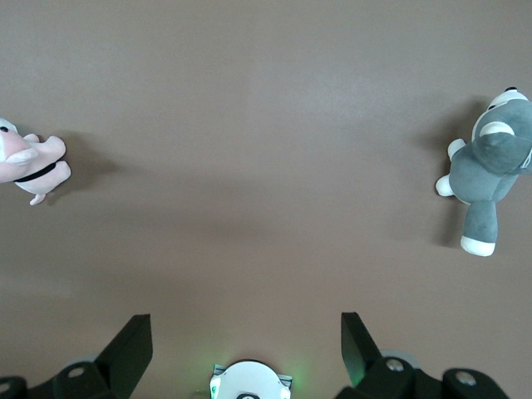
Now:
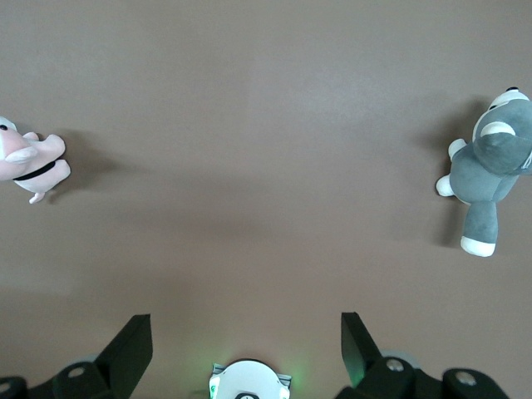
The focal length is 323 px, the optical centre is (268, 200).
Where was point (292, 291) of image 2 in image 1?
[292, 291]
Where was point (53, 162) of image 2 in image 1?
[54, 164]
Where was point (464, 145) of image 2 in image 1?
[463, 145]
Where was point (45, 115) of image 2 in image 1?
[45, 116]
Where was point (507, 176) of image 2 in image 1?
[506, 176]
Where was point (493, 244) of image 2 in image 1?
[493, 244]
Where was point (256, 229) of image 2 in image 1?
[256, 229]
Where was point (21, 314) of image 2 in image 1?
[21, 316]
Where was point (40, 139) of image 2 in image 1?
[40, 140]
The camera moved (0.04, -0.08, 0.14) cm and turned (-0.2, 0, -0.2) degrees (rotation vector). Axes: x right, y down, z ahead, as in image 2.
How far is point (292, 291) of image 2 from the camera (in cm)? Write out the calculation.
Same point in image 1: (292, 291)
Lens distortion: small
Without the rotation = (292, 291) rotated by (0.2, 0, 0.2) degrees = (292, 290)
Parallax in y = 290 - 291 = -1 px, too small to triangulate
Depth by eye ≈ 69.1 cm
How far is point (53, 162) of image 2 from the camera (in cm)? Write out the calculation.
Same point in image 1: (54, 164)
Lens distortion: small
Without the rotation = (54, 164) rotated by (0.2, 0, 0.2) degrees = (54, 162)
Parallax in x = 54 - 53 = 1 px, too small to triangulate
Depth by eye ≈ 62.1 cm
